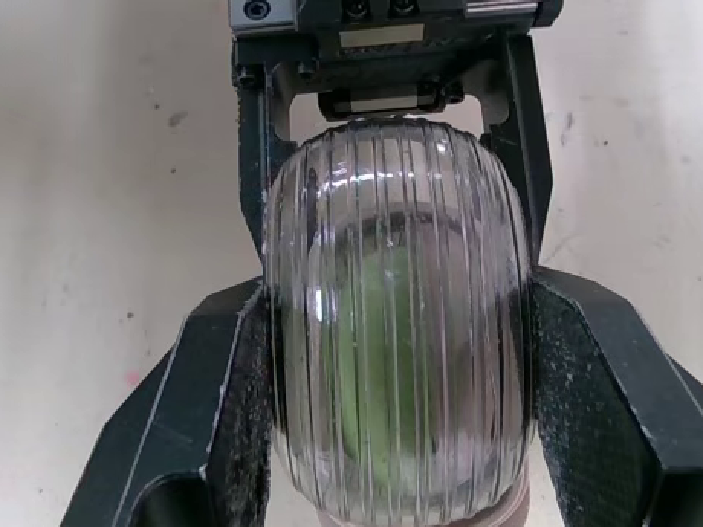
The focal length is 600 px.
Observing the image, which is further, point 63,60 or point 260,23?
point 63,60

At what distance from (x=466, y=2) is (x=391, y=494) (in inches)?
3.91

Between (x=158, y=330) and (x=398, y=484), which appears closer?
(x=398, y=484)

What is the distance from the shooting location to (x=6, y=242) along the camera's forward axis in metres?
0.22

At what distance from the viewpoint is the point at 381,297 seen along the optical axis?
86 millimetres

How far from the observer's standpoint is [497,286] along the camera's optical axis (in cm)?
9.0

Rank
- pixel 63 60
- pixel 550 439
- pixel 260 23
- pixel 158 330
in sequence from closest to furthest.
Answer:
pixel 550 439 < pixel 260 23 < pixel 158 330 < pixel 63 60

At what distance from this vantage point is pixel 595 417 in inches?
2.76

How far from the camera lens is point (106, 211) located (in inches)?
8.58

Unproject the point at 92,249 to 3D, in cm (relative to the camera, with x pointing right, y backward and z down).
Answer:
(-9.4, -21.5, -0.5)

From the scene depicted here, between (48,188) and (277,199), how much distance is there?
158mm

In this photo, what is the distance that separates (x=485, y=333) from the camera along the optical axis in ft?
0.29

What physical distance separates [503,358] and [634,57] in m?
0.17

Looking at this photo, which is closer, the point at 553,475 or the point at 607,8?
the point at 553,475

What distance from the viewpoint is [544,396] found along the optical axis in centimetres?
9.0

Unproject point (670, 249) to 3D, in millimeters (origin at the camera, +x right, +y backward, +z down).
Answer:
(104, -197, -5)

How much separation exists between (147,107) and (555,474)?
19.8cm

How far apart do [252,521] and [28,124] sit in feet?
0.69

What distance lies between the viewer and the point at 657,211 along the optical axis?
0.658 ft

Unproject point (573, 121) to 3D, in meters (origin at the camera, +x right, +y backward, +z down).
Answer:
(0.078, -0.211, -0.050)

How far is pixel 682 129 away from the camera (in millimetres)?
207

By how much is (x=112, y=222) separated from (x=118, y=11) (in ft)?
0.30

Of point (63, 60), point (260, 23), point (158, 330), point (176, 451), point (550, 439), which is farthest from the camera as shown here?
point (63, 60)
